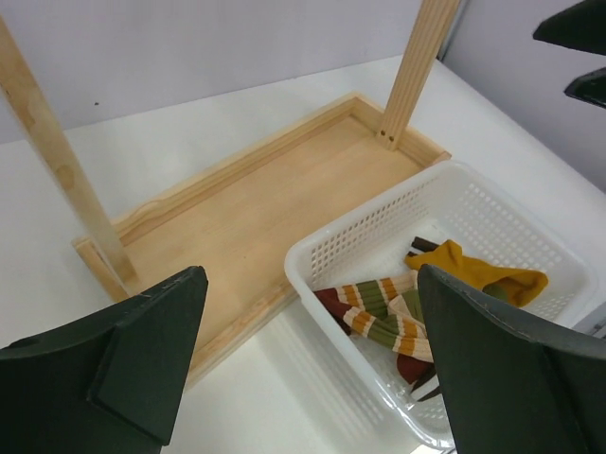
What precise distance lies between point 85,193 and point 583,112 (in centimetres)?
92.0

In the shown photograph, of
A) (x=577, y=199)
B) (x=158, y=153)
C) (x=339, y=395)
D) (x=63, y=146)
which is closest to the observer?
(x=63, y=146)

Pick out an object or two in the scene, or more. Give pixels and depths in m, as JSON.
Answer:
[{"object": "striped sock", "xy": [379, 307], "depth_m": 0.512}, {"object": "mustard sock", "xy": [473, 270], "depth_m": 0.550}]

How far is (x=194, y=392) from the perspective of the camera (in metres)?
0.43

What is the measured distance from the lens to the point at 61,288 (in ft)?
1.59

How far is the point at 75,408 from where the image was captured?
0.230 feet

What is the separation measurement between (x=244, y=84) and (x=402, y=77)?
1.106 feet

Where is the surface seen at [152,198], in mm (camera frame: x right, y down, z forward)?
(-221, -42, 526)

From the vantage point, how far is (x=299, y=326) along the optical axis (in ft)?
1.63

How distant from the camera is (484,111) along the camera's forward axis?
852mm

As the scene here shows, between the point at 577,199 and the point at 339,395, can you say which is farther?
the point at 577,199

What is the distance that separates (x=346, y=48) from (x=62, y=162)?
2.460 ft

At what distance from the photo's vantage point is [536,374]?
0.229 feet

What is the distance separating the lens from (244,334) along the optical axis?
45.3 centimetres

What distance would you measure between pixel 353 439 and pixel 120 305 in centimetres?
40.6

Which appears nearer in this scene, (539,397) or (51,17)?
(539,397)

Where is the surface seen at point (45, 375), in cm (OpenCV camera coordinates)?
(-4.5, 2.5, 6.2)

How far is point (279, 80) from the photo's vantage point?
817 mm
